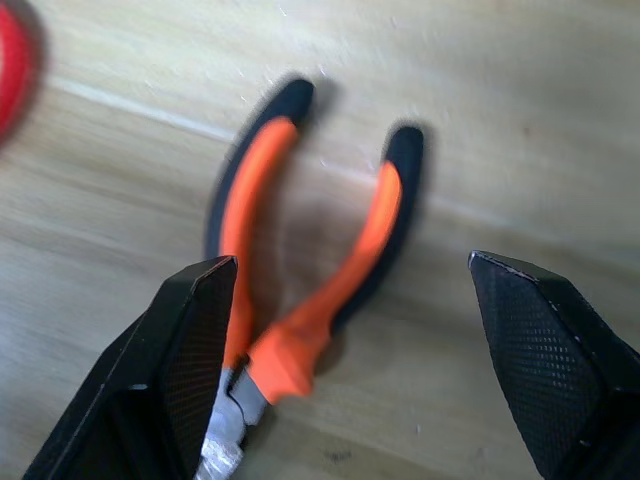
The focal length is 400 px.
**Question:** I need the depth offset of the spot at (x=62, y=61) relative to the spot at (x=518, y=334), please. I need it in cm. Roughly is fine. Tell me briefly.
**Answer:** Measured from the camera, the spot at (x=62, y=61) sits behind the spot at (x=518, y=334) by 6 cm.

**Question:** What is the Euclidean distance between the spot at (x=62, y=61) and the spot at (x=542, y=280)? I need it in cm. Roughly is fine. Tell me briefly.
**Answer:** Going straight from the spot at (x=62, y=61) to the spot at (x=542, y=280) covers 17 cm.

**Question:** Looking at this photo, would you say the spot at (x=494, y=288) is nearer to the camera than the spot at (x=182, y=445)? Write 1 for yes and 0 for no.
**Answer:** 0

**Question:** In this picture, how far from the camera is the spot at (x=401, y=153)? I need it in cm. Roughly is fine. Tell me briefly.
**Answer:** Measured from the camera, the spot at (x=401, y=153) is 12 cm away.

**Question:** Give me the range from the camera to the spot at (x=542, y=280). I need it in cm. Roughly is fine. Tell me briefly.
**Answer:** Looking through the camera, the spot at (x=542, y=280) is about 8 cm away.

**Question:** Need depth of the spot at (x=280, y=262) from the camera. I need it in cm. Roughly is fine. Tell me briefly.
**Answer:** Measured from the camera, the spot at (x=280, y=262) is 13 cm away.

